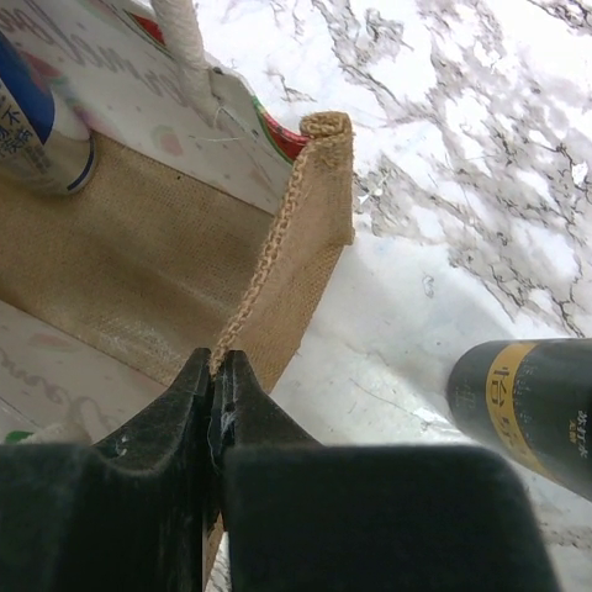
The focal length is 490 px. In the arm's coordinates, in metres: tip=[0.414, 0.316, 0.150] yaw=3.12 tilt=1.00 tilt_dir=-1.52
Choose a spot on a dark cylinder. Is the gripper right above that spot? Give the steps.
Dark cylinder: pixel (546, 419)
Where the gripper would land: (248, 355)
Offset right in the picture: about 0.104 m
Offset up in the picture: about -0.021 m
Picture right, in the arm's axes = (cos(yaw), sin(yaw)) = (cos(3.12), sin(3.12)) = (-1.000, 0.022)
Picture up, in the arm's axes = (-sin(yaw), cos(yaw)) = (-0.022, -1.000)
Move = offset right * picture right + offset up * picture up = 0.104 * (-1.000, 0.022) + (-0.021) * (-0.022, -1.000) = (-0.104, 0.023) m
Goal = tip + move = (0.414, 0.316) + (-0.104, 0.023) = (0.310, 0.339) m
Length of the move = sqrt((-0.104)^2 + 0.023^2) = 0.107 m
Lined up (within 0.02 m)? 0.107 >= 0.02, so no
